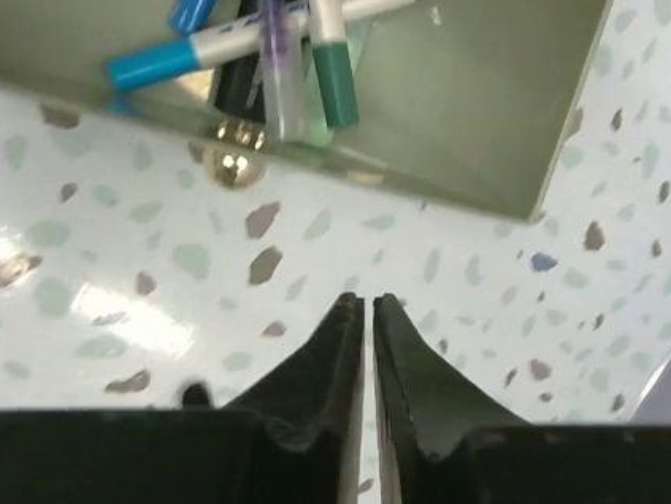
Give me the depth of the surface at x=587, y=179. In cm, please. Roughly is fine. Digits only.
36
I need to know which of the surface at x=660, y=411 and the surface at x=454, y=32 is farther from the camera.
surface at x=660, y=411
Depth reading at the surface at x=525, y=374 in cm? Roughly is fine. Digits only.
38
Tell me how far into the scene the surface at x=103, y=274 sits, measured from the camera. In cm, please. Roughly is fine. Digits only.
28
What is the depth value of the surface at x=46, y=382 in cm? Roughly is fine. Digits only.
28
